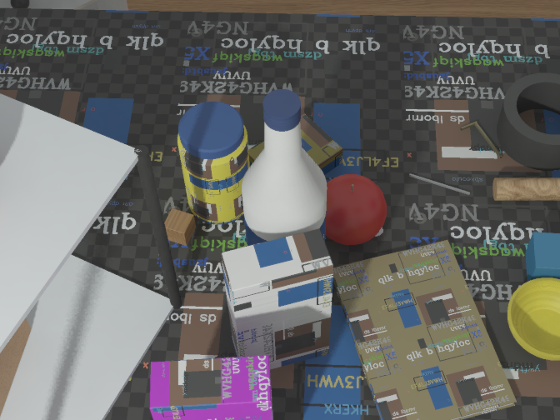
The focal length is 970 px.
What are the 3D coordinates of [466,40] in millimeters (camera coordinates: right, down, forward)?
(232, -211, 1208)

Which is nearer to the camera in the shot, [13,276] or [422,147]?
[13,276]

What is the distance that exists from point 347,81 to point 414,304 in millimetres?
316

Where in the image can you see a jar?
(213, 161)

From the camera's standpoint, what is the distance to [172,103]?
3.807ft

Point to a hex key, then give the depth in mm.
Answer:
(484, 136), 1120 mm

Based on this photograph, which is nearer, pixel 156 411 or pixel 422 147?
pixel 156 411

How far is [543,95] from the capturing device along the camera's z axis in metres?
1.124

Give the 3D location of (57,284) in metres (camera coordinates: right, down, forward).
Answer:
(-0.233, 0.078, 1.020)

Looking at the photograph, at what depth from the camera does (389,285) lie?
1.006 m

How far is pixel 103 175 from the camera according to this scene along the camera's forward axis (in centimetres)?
77.7

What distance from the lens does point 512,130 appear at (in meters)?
1.075

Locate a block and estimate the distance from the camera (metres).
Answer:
(552,257), 0.983 metres

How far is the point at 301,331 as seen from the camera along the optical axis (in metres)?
0.915

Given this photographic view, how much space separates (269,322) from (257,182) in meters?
0.136

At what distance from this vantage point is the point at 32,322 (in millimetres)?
995

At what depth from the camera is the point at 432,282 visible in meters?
1.007

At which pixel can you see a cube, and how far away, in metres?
(180, 226), 1.033 metres

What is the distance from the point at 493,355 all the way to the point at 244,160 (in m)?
0.317

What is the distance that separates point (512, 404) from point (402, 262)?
0.183m
